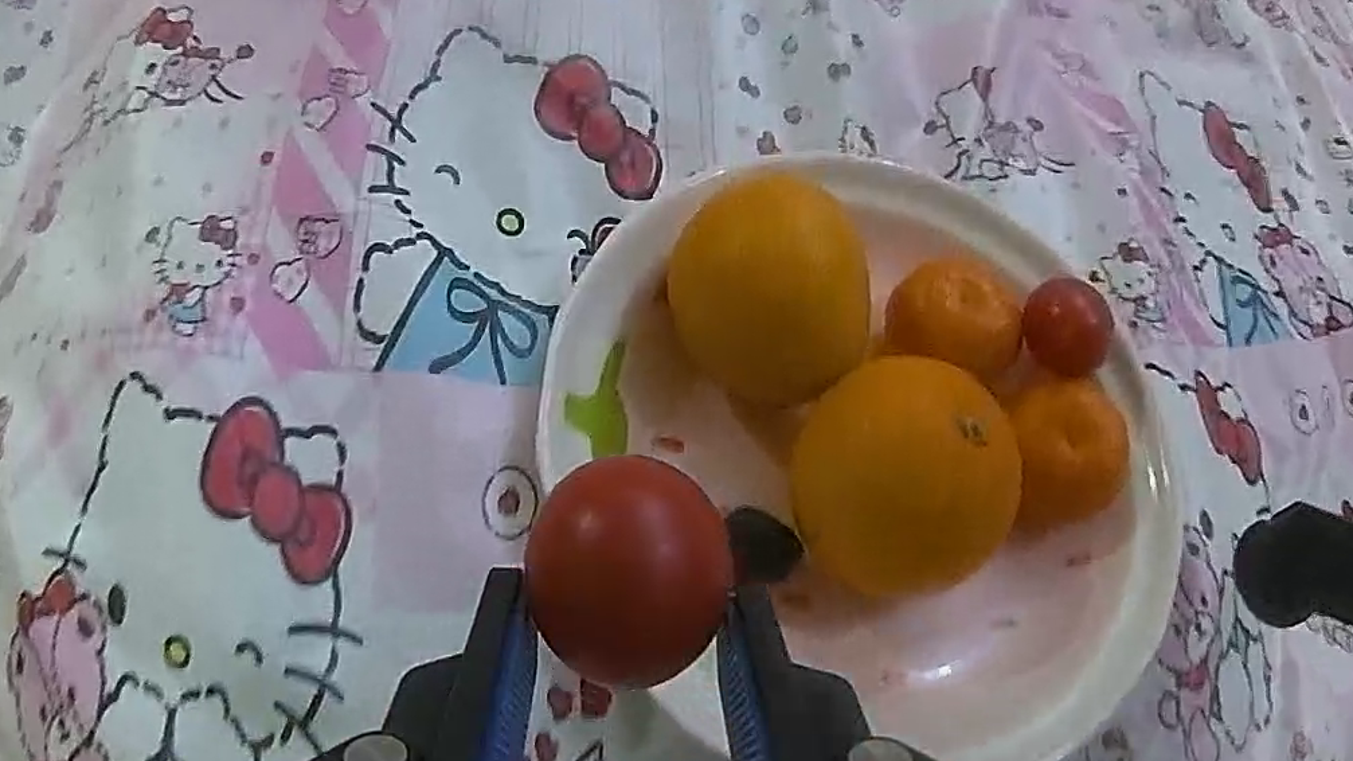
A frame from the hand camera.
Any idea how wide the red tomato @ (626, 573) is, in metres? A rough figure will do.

0.03 m.

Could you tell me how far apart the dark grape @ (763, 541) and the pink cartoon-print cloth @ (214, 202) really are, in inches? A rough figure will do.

7 in.

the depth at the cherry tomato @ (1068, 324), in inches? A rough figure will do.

9 in.

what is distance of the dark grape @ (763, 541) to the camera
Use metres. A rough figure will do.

0.21 m.

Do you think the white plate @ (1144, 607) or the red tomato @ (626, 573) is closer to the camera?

The red tomato.

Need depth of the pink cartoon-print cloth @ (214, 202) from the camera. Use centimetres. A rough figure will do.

21 cm.

